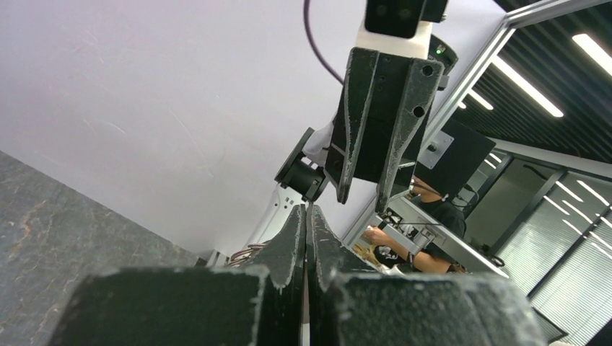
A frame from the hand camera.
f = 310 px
(1) I'm trying to figure out if the point at column 501, row 228 or the point at column 353, row 34 is closer to the camera. Which?
A) the point at column 501, row 228
B) the point at column 353, row 34
Solution: B) the point at column 353, row 34
(2) Give me the depth of the point at column 242, row 104.
A) 76.4 cm
B) 39.2 cm
C) 289.7 cm
D) 148.8 cm
Solution: A) 76.4 cm
(3) Would the point at column 353, row 77 be more than 10 cm from the camera in this shot?
A) Yes
B) No
Solution: A) Yes
